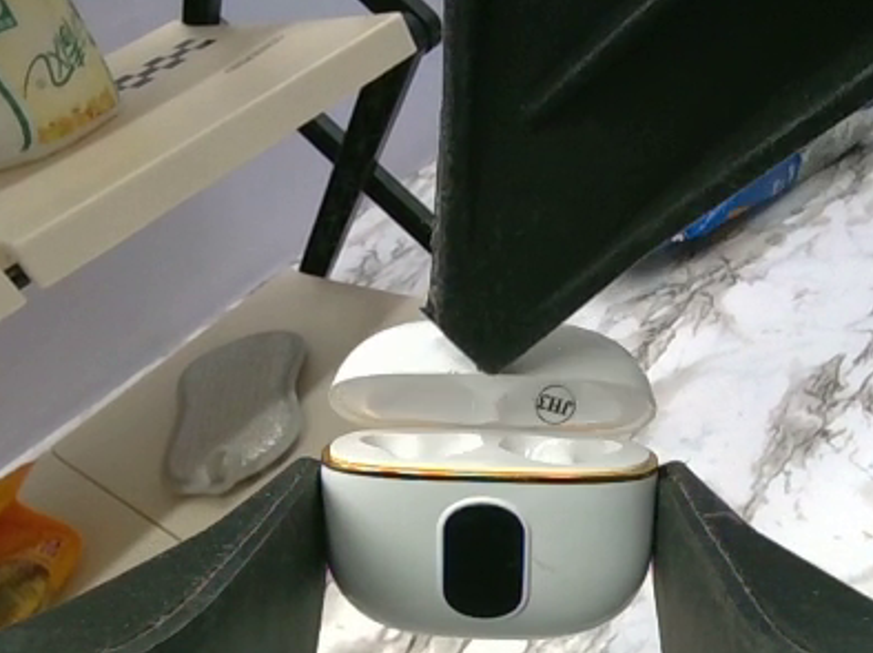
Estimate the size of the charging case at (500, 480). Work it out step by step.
Real span ≈ 5.1 cm
Edge pixels: (322, 475), (654, 485)
Span in pixels = √((654 − 322)² + (485 − 475)²) = 332 px
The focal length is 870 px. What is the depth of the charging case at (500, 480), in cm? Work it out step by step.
Depth = focal length × real span / span in pixels = 870 × 5.1 / 332 = 13.4 cm
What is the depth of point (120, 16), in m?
0.646
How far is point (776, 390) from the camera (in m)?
0.505
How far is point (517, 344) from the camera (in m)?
0.124
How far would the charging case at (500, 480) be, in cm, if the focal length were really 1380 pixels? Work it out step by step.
Depth = focal length × real span / span in pixels = 1380 × 5.1 / 332 = 21.2 cm
